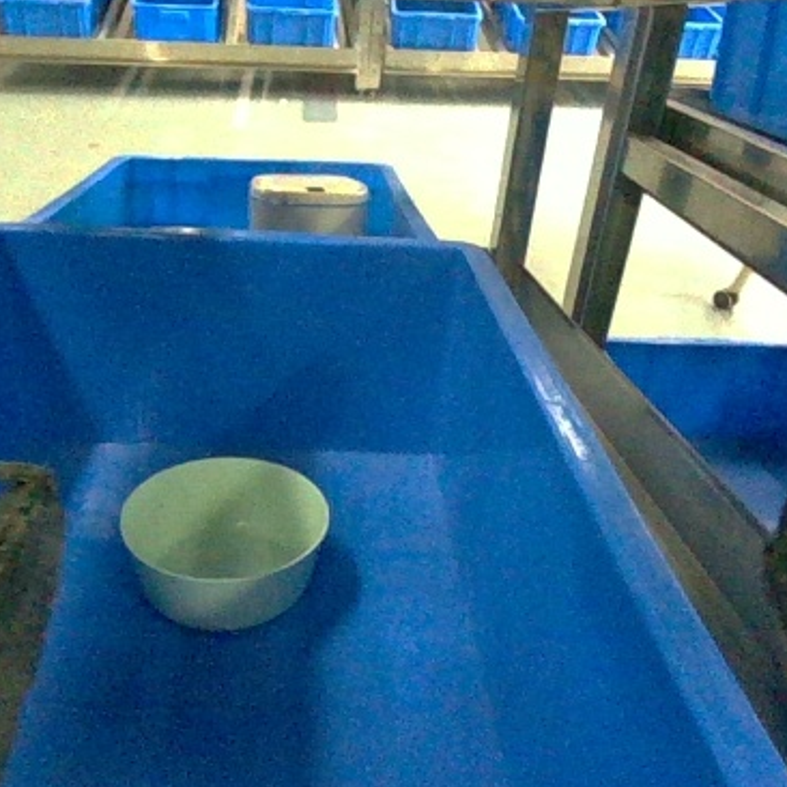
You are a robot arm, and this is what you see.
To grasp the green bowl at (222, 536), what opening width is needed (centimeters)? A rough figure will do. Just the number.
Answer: 11
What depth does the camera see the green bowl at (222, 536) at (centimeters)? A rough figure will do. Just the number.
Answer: 54
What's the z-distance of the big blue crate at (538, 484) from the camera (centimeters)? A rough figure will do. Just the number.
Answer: 38
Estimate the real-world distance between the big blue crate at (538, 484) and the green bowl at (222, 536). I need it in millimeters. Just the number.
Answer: 237
